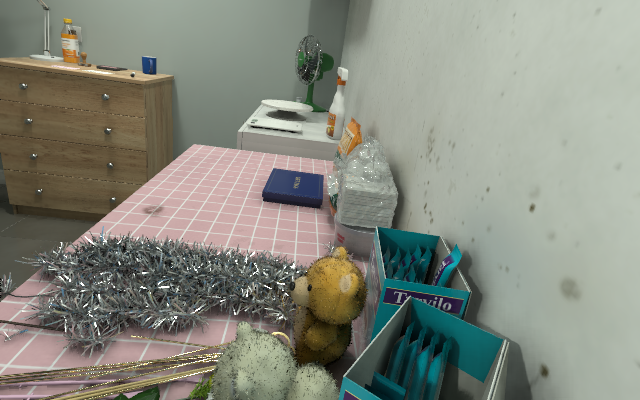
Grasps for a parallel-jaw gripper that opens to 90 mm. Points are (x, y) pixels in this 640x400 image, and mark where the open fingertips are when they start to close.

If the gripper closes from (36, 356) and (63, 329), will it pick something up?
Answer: No

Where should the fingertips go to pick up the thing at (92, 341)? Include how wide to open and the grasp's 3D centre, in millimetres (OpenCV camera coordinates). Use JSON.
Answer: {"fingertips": [[79, 360], [99, 330]], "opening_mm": 48, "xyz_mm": [-270, 169, 436]}

